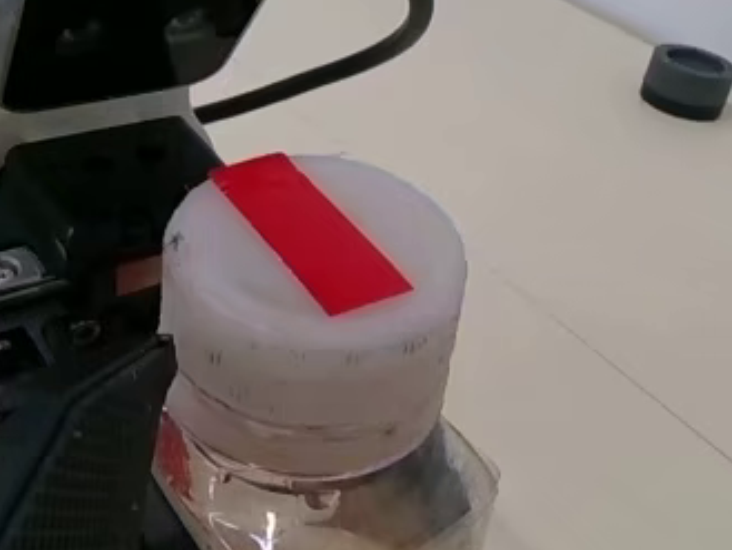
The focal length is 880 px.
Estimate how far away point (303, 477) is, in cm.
12.4
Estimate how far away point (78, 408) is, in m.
0.076
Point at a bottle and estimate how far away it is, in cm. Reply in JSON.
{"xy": [312, 466], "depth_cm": 12.2}
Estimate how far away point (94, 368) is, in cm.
8.5
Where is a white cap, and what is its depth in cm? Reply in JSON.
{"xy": [292, 388], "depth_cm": 11.2}
